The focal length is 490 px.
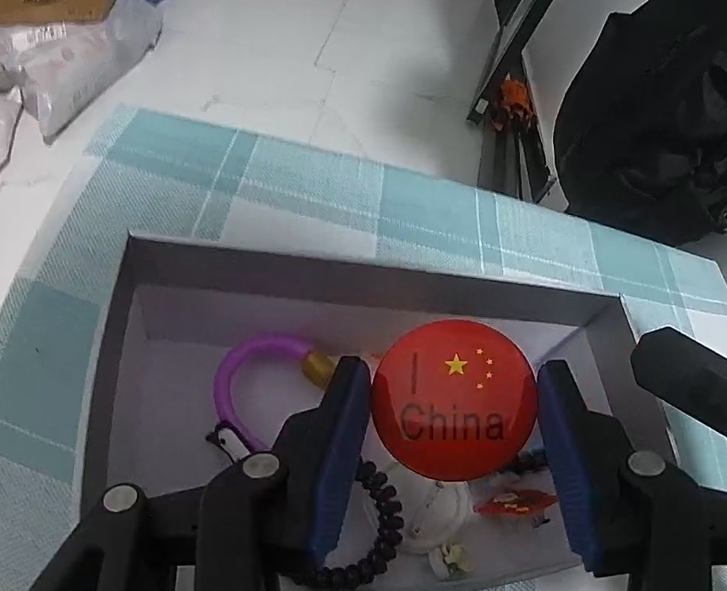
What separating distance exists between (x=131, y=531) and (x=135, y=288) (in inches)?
3.76

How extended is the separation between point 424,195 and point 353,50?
1014 mm

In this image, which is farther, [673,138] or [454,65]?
[454,65]

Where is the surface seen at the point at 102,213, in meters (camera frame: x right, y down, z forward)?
(-0.121, -0.034, 0.197)

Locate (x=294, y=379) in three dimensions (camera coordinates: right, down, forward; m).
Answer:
(-0.027, 0.032, 0.183)

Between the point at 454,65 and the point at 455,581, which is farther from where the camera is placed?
the point at 454,65

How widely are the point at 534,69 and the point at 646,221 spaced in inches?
34.05

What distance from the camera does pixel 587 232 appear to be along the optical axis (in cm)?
28.9

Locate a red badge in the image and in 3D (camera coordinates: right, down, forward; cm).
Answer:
(454, 412), at (2.1, 2.8, 11.4)

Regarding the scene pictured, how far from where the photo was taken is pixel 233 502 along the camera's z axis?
0.242ft

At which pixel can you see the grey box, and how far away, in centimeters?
(121,349), 13.3 centimeters

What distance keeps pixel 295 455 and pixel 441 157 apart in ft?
3.100

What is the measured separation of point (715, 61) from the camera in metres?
0.311

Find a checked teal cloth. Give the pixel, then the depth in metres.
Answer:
(58,349), 0.161 metres

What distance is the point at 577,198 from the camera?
517mm

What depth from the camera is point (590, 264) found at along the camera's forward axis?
0.896 ft

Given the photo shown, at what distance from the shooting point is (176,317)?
165 millimetres

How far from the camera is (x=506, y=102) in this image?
101.3 centimetres

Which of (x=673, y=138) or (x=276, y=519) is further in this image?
(x=673, y=138)

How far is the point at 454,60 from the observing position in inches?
48.35
